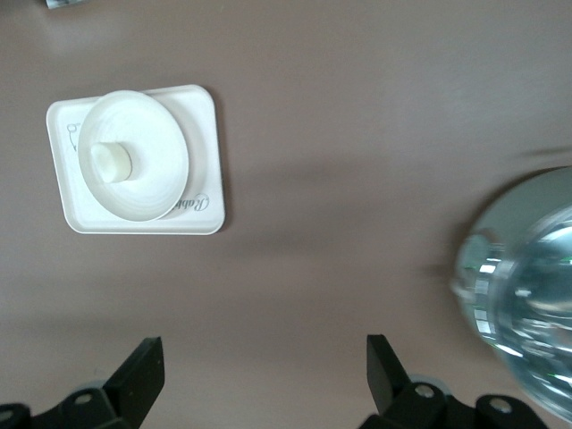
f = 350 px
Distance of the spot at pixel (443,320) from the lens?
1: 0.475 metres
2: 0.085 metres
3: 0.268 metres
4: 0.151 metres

1: 0.475 metres

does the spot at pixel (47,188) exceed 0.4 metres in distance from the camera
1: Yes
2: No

1: Yes

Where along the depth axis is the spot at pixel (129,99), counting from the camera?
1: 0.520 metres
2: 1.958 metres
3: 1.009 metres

1: 0.520 metres

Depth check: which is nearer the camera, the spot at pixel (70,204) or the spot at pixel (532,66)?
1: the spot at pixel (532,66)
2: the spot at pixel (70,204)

1: the spot at pixel (532,66)

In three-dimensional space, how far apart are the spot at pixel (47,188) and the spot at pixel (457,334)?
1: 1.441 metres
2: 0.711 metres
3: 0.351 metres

2: 0.711 metres

